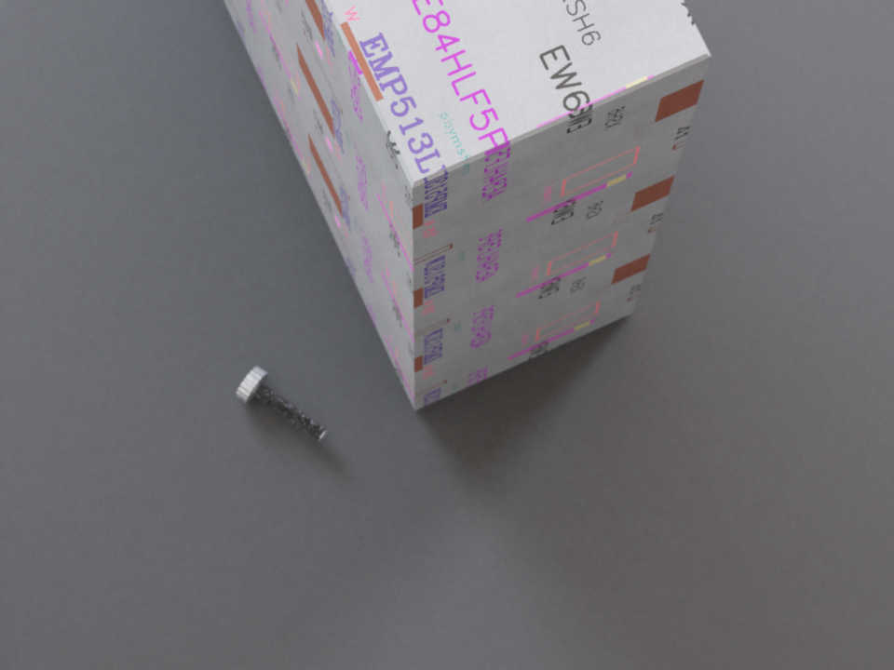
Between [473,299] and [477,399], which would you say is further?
[477,399]

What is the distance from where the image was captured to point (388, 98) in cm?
57.7

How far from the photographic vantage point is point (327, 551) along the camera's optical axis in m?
0.78

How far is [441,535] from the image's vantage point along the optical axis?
2.575 feet

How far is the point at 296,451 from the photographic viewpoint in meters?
0.79

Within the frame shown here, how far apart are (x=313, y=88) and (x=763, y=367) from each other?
0.571ft

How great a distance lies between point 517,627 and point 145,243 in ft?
0.46

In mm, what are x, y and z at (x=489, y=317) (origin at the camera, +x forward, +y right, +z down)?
(721, 10, -4)

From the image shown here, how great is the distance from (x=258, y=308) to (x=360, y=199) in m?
0.12

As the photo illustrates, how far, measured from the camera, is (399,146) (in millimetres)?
575

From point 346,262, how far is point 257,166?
0.120ft

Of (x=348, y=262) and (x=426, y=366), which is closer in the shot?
(x=426, y=366)

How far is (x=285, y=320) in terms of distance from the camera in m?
0.80

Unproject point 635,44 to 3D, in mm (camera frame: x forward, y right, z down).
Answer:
(580, 36, -56)

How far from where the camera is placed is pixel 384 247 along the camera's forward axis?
26.71 inches

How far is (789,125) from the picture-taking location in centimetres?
80.9

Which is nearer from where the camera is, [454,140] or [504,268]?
[454,140]
